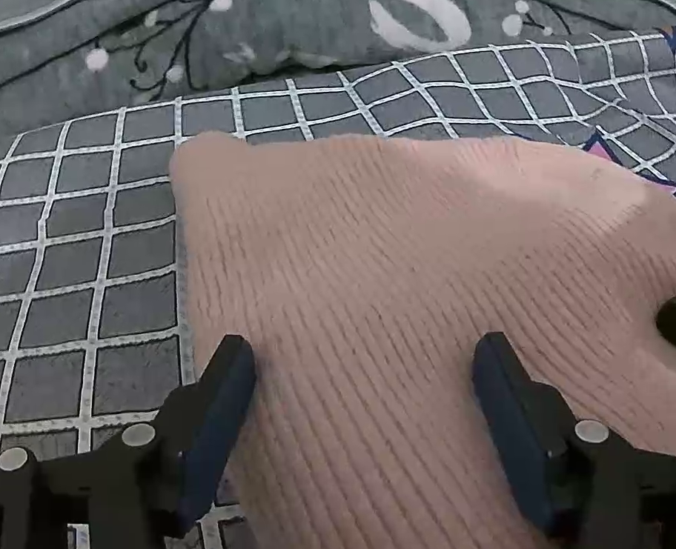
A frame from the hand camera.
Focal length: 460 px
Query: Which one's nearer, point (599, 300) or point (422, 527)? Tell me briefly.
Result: Going with point (422, 527).
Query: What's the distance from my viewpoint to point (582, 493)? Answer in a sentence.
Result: The depth is 64 millimetres.
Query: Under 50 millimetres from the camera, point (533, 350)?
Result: Nope
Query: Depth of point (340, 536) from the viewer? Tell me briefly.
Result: Depth: 85 millimetres.
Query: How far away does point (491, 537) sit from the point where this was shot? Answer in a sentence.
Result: The camera is 79 millimetres from point (491, 537).
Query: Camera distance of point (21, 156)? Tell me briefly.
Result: Close to 250 millimetres.
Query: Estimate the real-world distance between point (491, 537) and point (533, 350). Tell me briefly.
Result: approx 56 millimetres
